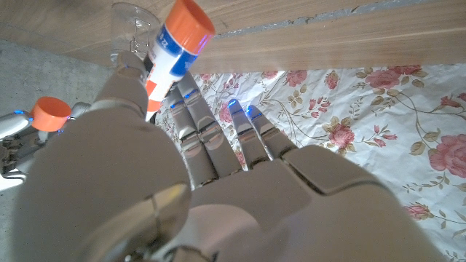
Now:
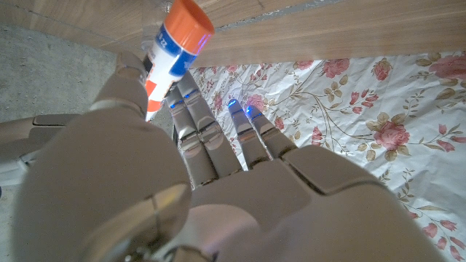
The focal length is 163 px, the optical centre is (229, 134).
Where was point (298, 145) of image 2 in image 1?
hidden
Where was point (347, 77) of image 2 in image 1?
[306, 86]
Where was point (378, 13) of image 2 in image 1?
[320, 36]
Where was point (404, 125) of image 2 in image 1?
[350, 127]
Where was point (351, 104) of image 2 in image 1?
[310, 109]
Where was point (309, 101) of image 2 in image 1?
[276, 107]
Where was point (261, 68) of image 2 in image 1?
[232, 76]
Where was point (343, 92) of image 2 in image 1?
[303, 99]
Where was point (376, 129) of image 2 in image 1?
[330, 131]
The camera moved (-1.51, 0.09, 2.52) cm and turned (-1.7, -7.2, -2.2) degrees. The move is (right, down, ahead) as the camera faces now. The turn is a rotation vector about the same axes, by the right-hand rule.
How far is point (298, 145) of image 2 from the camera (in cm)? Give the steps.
Same point in image 1: hidden, so can't triangulate
Depth by eye: about 50.5 cm
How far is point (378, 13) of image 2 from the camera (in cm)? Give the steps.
Same point in image 1: (320, 36)
Lens distortion: small, but non-square pixels can throw off triangulation
Depth by eye: about 24.6 cm
